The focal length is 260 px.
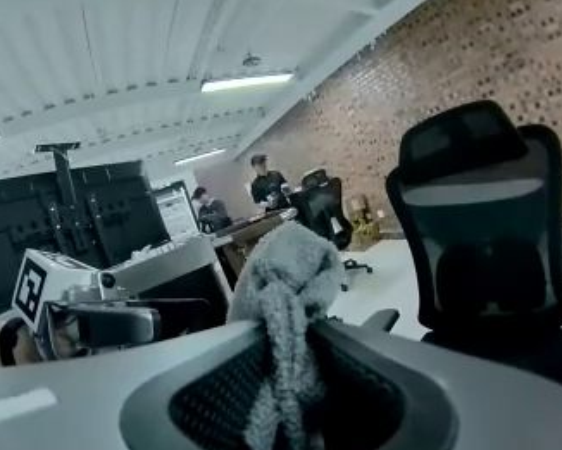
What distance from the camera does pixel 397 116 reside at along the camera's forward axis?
261.0 centimetres

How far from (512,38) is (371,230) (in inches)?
105.42

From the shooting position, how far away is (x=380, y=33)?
2.309 m

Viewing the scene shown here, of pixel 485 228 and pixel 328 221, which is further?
pixel 328 221

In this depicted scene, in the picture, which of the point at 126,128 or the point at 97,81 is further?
the point at 126,128

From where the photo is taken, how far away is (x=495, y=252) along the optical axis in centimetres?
58.3

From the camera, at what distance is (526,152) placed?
45.8cm

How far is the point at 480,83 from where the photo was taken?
5.736 feet

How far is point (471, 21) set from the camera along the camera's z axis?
1538mm

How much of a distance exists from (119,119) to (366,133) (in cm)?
338.6

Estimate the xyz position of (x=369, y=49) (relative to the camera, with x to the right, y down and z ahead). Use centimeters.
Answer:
(103.0, -204.8, 252.0)

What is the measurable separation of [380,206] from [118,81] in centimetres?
349.2

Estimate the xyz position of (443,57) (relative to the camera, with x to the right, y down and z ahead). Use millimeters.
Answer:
(1570, -1585, 1914)

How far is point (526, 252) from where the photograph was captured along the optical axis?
519 millimetres

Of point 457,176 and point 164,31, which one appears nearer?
point 457,176

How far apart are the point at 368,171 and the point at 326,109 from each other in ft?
3.581

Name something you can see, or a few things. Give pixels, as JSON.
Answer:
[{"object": "grey cloth", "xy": [278, 293]}]

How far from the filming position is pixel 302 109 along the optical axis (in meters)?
3.857
